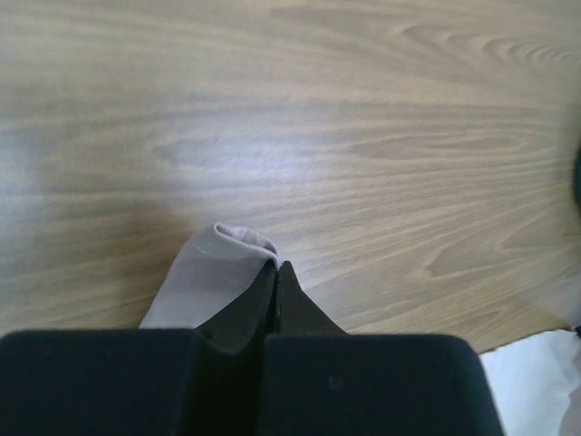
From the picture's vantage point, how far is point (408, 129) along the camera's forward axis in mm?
245

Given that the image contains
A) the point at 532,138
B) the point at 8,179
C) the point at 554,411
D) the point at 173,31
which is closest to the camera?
the point at 8,179

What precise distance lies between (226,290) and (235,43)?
0.118 m

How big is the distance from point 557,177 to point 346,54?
12.19 inches

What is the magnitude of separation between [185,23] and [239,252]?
0.107 meters

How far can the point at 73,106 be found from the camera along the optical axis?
0.142 meters

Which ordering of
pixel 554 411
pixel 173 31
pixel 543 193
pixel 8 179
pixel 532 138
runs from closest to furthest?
pixel 8 179 → pixel 173 31 → pixel 532 138 → pixel 543 193 → pixel 554 411

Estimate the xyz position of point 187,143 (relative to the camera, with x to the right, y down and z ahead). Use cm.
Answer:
(-5.0, -3.7, 16.8)

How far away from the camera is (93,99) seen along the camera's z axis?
0.145m

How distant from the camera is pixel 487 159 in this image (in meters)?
0.302

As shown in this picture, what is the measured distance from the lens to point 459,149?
279 mm

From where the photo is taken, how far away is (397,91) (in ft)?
0.767

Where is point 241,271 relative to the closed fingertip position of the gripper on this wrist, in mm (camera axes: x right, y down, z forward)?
(-14, 1, -8)

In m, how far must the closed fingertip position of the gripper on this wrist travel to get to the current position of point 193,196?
0.058

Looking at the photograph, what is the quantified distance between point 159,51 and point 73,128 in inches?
1.94

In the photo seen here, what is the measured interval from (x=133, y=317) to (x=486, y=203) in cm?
29.3

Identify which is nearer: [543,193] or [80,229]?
[80,229]

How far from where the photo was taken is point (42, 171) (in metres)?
0.140

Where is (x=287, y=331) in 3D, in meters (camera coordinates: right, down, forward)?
(-0.001, 0.023, 0.076)

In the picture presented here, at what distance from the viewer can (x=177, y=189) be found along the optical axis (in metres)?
0.169

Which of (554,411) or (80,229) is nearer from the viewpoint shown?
(80,229)

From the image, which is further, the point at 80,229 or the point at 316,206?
the point at 316,206

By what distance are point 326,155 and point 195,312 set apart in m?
0.117

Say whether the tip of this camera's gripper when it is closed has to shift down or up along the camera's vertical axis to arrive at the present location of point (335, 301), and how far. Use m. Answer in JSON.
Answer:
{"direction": "down", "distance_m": 0.033}

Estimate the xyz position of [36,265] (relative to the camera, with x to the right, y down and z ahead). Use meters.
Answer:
(-0.105, 0.018, 0.144)

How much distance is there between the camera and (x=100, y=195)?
152 mm

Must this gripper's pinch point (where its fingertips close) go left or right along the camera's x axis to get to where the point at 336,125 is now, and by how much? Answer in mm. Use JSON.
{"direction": "right", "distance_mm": 32}
